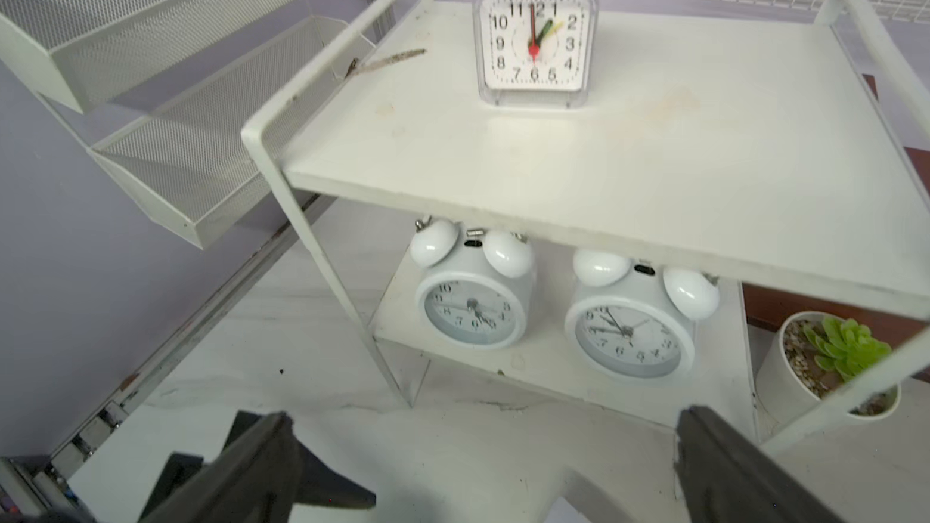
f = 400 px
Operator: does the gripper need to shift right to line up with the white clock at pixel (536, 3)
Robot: Yes.
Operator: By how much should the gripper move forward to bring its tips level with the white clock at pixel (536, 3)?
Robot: 5.8 in in the pointing direction.
